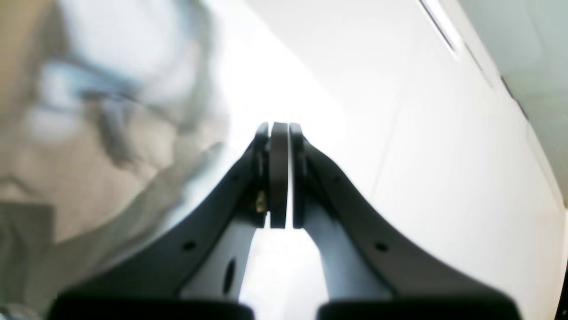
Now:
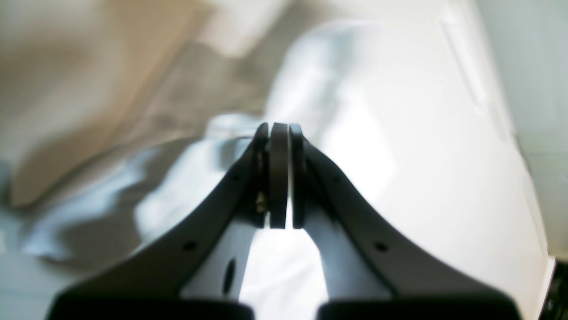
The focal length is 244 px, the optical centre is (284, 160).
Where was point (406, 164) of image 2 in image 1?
[377, 121]
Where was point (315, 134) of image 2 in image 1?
[255, 99]
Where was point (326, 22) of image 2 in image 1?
out of view
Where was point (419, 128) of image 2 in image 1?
[385, 81]
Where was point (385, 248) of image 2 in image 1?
on the gripper
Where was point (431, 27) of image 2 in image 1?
out of view
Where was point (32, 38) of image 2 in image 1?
out of view
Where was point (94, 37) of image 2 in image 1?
out of view
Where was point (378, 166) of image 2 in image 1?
[343, 128]
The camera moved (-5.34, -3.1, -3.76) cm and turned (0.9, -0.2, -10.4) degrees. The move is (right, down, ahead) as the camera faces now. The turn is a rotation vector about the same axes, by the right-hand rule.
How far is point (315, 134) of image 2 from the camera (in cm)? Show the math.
In image 1: (255, 99)
Lens distortion: small
Without the rotation = (255, 99) rotated by (-0.9, 0.2, 10.4) degrees = (267, 99)
Disparity in x = 267 - 315 = -48 px
Pixels from centre = 267 - 284 = -17 px
Depth = (focal length × move right - pixels from centre × move ahead) / disparity = (244 × (-5.34) - (-17) × (-3.76)) / (-48) = (-1302.96 - 63.92) / (-48) = -1366.88 / (-48) = 28.5 cm
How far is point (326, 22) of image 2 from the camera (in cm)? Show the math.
In image 1: out of view, so can't triangulate
Depth ≈ 29.0 cm
